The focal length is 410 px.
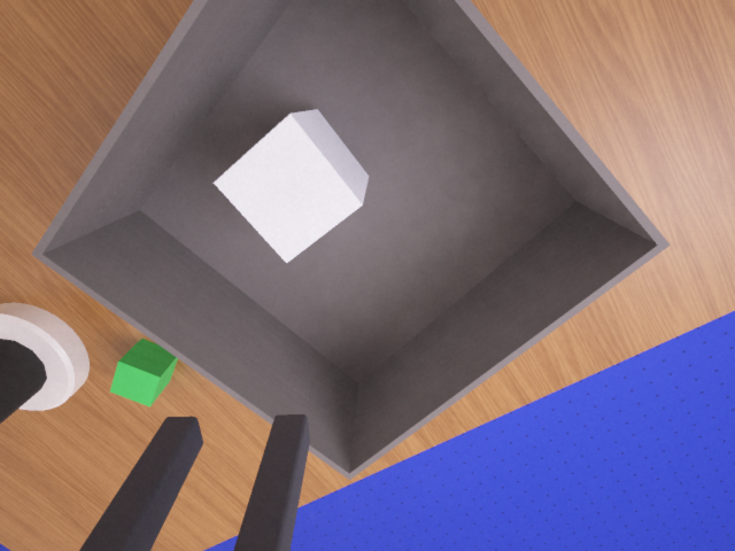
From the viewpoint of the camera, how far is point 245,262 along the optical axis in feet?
0.941

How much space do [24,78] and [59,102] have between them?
0.072 ft

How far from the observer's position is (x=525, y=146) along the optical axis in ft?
0.815

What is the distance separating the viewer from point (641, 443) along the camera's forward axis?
130.7 cm

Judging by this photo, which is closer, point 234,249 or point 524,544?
point 234,249

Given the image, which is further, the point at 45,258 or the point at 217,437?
the point at 217,437

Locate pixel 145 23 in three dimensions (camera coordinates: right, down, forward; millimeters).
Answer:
(-127, -144, 234)

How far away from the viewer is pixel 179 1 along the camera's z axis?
22.9 cm

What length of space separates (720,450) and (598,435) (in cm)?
39.4

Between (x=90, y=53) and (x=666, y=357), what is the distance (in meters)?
1.436

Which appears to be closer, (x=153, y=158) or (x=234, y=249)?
(x=153, y=158)

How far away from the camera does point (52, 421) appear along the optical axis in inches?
14.14

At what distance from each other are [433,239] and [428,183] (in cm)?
3.8

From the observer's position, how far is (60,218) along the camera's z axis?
0.621 feet

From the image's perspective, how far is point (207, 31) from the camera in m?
0.170

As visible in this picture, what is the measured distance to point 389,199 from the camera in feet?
0.869

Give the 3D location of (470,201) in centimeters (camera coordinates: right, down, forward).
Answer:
(6.6, -4.8, 26.3)
